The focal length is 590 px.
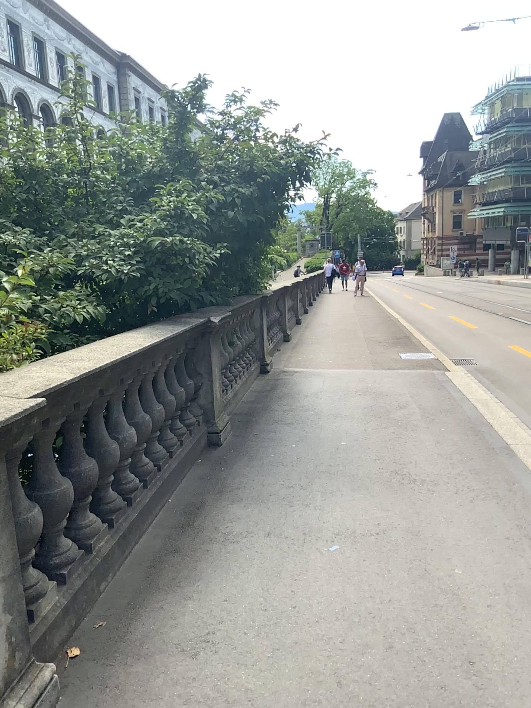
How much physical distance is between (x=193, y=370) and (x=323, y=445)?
1.15m

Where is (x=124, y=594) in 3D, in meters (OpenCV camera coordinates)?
(-0.61, 1.08, 2.56)

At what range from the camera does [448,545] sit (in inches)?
117

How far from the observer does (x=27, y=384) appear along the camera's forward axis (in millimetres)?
1972

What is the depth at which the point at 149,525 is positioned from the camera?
3195 millimetres

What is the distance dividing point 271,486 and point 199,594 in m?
1.26

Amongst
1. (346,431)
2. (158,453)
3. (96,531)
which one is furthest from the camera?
(346,431)

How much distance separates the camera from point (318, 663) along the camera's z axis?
6.92ft

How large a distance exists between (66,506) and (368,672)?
1.33 metres

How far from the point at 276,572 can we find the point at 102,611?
787 mm

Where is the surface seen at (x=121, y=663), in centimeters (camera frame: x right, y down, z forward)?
(-52, 115, 213)

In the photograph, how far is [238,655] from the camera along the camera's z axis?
2.16m

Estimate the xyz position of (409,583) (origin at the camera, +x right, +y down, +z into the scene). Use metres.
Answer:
(0.65, 1.07, 2.64)

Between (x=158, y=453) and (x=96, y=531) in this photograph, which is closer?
(x=96, y=531)

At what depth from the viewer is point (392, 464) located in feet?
13.3

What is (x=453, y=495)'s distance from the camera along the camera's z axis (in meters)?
3.56

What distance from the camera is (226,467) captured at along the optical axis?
13.6 ft

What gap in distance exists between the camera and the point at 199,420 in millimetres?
4574

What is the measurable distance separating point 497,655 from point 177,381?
2.56 m

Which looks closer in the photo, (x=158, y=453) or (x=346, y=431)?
(x=158, y=453)

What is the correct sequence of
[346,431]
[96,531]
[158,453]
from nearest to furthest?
[96,531] < [158,453] < [346,431]

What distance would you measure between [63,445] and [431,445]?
2.89 metres
